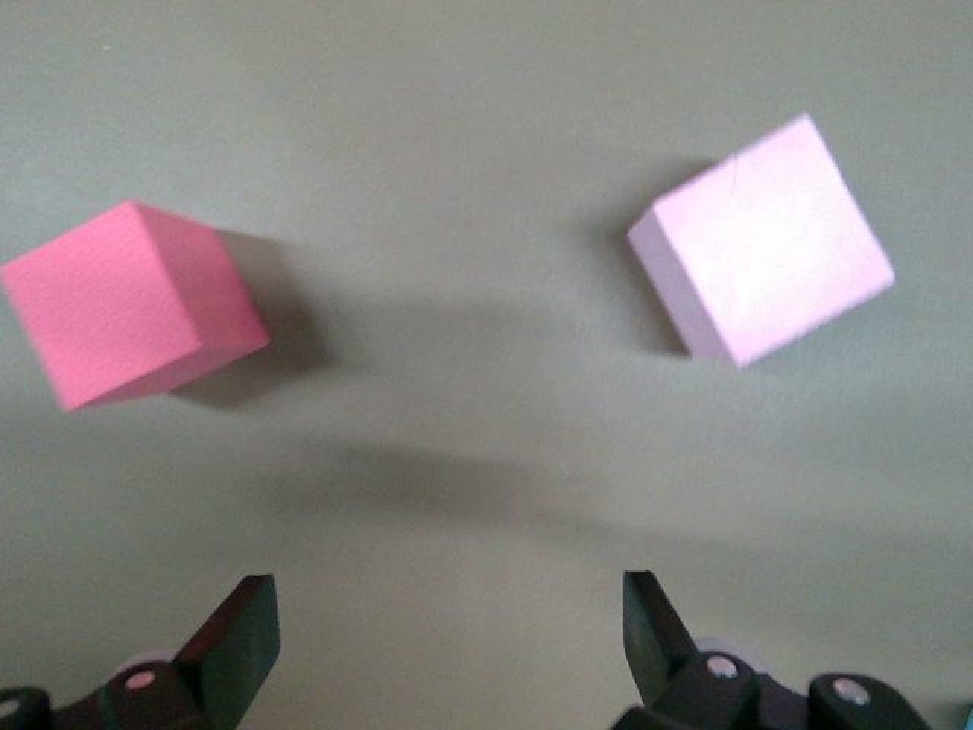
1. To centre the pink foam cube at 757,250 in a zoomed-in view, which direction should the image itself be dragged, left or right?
left
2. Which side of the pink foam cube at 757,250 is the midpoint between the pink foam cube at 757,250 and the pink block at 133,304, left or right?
left
